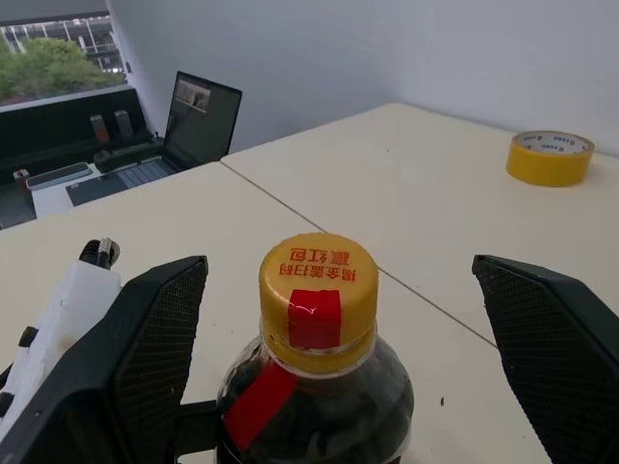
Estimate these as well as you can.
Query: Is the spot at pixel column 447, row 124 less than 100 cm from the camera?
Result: yes
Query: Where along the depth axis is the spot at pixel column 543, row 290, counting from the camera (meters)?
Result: 0.077 m
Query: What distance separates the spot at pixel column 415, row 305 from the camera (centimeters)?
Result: 31.2 cm
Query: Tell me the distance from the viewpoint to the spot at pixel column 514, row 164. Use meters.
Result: 0.471 m
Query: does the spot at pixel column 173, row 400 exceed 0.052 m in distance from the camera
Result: yes
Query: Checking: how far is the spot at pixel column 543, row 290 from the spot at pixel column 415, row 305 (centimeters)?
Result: 24.2 cm
